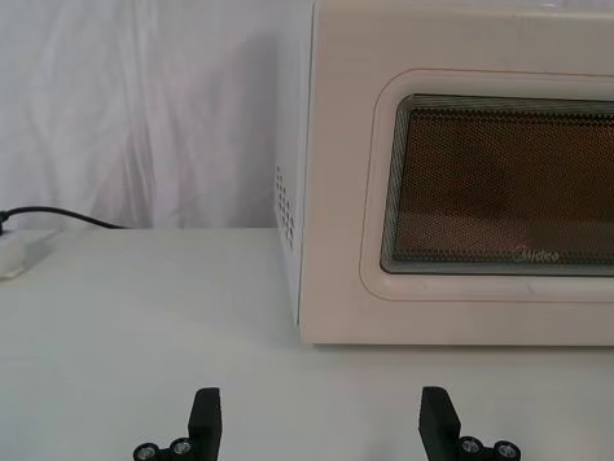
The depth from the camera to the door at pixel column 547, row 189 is 14 in.
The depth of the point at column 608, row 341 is 16 in.
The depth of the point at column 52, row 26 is 23 in.
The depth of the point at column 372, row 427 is 13 in.
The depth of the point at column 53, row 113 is 24 in.
